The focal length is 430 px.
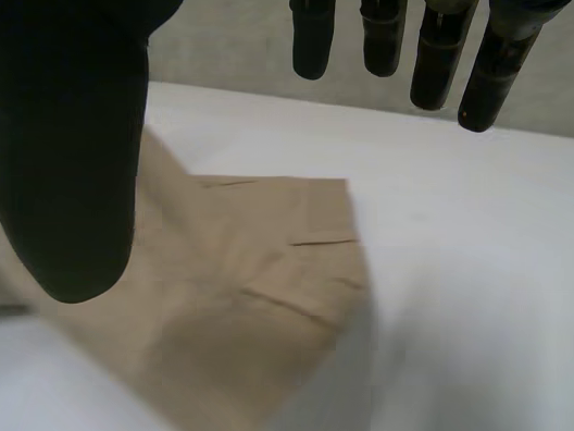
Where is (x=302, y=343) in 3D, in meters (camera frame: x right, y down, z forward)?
(0.010, 0.083, 0.278)

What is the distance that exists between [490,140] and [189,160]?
1.415ft

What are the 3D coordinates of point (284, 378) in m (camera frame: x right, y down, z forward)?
(-0.002, 0.098, 0.257)

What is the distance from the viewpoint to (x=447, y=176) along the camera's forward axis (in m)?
0.493

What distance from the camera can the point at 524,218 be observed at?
402mm

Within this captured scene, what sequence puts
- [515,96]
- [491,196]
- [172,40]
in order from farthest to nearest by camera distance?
[172,40] → [515,96] → [491,196]

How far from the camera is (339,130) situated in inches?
26.43

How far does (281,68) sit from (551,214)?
0.567 meters

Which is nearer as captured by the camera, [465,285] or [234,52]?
[465,285]

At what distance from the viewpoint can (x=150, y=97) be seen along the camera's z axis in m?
0.892

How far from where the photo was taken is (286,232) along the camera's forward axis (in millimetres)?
394

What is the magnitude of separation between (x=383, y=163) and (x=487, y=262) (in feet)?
0.728

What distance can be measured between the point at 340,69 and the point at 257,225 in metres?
0.462

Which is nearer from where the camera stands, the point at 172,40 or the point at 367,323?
the point at 367,323

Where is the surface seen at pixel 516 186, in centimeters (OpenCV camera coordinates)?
(25.6, -3.2, 46.8)

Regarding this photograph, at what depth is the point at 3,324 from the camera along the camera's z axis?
306 mm

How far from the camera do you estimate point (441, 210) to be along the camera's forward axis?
42.2cm

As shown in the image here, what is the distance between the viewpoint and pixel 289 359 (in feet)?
0.878

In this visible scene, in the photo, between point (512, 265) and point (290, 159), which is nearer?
point (512, 265)

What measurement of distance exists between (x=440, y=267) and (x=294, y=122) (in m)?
0.436

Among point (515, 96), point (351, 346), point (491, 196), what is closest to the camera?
point (351, 346)

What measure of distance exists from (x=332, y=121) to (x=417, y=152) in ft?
0.626

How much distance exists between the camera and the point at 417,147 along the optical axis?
1.940ft
